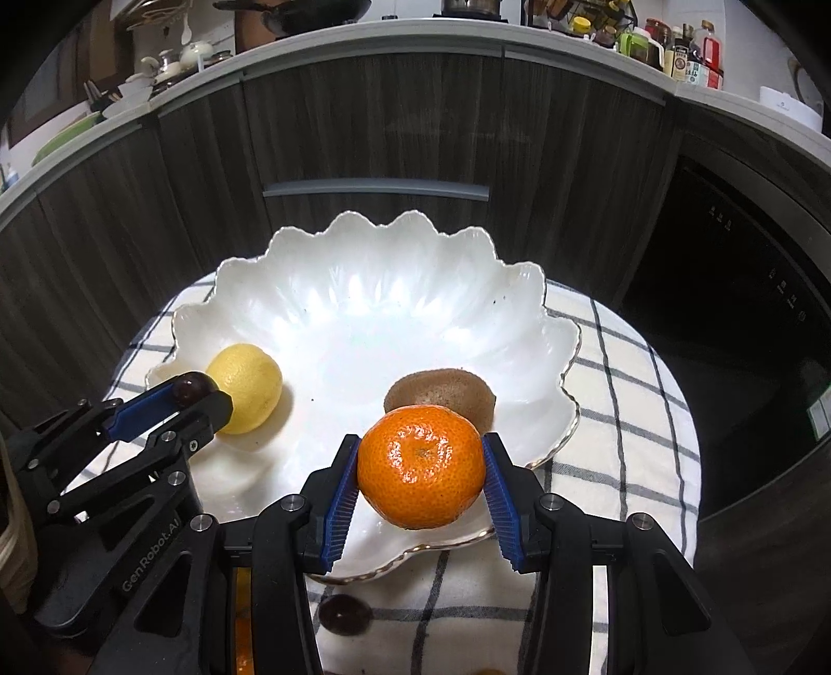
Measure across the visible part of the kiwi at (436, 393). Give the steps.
Real size ~ 5.7 cm
Edges: (393, 384), (494, 407)
Size in pixels = sqrt((494 - 393)**2 + (407 - 384)**2) = 104 px
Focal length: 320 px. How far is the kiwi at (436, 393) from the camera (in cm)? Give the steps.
Depth = focal length * real size / size in pixels = 320 * 5.7 / 104 = 17.5 cm
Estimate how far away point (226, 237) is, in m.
0.835
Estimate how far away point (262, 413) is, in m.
0.188
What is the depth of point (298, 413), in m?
0.216
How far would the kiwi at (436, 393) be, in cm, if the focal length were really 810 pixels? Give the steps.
Depth = focal length * real size / size in pixels = 810 * 5.7 / 104 = 44.4 cm
